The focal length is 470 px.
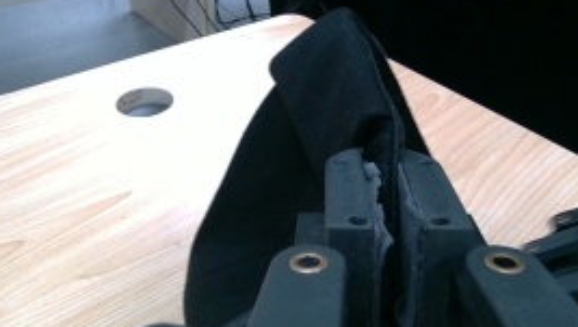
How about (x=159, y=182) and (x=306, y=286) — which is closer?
(x=306, y=286)

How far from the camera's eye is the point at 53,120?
0.414 meters

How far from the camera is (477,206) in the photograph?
34.0 cm

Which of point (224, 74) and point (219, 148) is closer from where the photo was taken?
point (219, 148)

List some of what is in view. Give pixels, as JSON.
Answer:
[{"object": "fabric", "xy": [323, 120]}]

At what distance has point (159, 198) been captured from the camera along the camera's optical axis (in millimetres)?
342

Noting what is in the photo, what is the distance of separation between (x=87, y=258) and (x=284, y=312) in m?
0.271

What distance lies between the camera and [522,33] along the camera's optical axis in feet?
2.921

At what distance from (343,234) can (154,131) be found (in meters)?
0.347

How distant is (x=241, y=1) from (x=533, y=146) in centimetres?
147.5

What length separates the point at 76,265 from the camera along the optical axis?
0.296 metres

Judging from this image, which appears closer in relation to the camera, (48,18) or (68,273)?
(68,273)

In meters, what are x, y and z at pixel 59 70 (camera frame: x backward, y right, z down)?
(-1.567, -0.728, -0.298)

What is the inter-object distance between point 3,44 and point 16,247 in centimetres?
166.4

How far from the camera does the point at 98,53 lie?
1.659 metres

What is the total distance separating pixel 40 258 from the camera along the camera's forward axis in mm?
300

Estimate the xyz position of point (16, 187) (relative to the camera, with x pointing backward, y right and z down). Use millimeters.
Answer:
(-349, -192, 17)

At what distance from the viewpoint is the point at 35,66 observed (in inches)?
62.37
